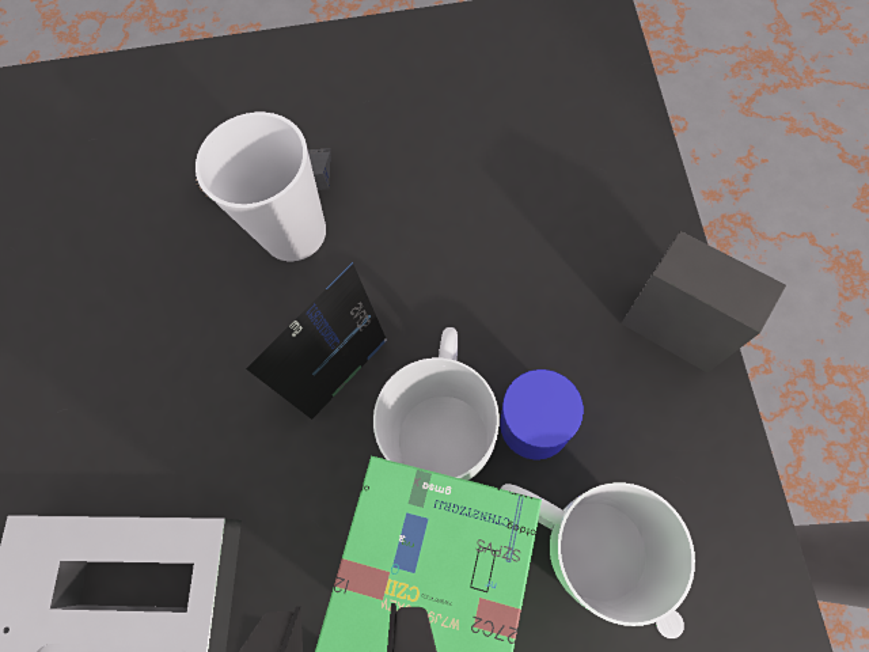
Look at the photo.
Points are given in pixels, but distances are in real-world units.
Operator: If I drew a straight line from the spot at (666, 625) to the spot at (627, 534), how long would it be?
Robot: 62 mm
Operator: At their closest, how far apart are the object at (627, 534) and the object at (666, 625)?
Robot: 21 mm
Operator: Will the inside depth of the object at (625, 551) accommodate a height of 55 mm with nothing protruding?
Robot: Yes
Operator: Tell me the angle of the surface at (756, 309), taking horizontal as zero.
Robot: 0 deg
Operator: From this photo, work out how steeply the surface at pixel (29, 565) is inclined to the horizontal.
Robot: 0 deg
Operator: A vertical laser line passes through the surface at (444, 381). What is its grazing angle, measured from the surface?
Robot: 4 deg
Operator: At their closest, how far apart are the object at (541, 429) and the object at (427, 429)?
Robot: 5 mm
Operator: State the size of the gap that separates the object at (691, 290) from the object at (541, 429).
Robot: 84 mm
